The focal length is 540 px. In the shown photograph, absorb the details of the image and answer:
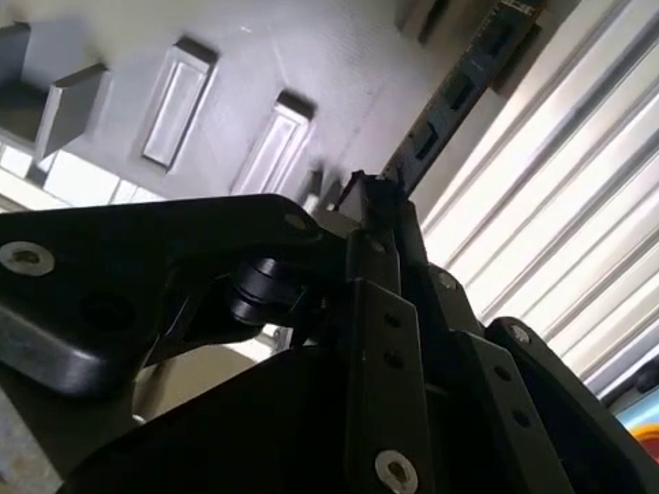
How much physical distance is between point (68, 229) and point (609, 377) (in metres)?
0.323

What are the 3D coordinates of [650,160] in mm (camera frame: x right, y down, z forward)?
(154, -42, 249)

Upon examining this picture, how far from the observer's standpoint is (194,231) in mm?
94

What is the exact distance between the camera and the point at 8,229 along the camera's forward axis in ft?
0.251

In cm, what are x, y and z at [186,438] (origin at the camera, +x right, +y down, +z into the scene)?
(-1.7, 2.3, 6.6)

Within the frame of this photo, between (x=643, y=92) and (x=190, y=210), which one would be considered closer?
(x=190, y=210)

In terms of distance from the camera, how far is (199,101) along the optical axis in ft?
0.788

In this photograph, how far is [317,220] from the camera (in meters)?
0.124

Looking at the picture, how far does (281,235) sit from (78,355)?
0.155ft

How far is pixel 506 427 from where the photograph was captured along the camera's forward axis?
0.076m

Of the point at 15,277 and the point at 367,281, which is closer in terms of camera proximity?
the point at 15,277

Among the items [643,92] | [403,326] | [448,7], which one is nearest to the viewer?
[403,326]

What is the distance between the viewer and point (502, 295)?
0.292 meters

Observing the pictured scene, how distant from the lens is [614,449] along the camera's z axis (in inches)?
3.40

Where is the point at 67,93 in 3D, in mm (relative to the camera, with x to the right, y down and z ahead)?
(-100, -59, 210)

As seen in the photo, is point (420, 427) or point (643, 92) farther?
point (643, 92)

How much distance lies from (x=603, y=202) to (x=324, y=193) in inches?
5.49

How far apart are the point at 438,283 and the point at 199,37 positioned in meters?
0.163

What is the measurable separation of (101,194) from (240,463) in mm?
239

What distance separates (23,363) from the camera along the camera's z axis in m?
0.068

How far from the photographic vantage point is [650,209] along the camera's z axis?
26.1 centimetres

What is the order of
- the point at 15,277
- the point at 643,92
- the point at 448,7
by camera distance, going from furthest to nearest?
the point at 643,92, the point at 448,7, the point at 15,277

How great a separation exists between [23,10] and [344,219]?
0.604ft
